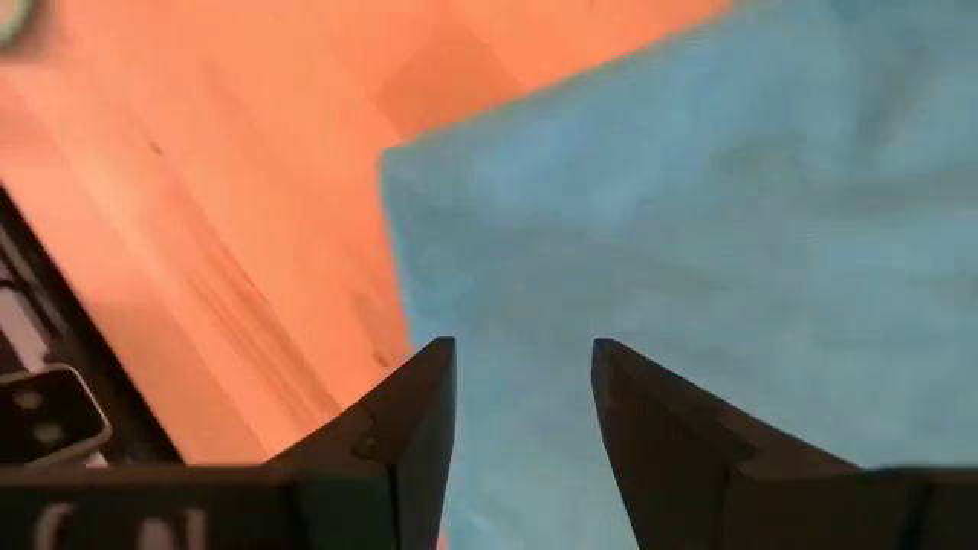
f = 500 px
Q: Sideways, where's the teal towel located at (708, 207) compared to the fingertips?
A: Around 2.5 inches to the right.
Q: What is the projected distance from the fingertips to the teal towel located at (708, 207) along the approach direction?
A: It's 2.7 inches.
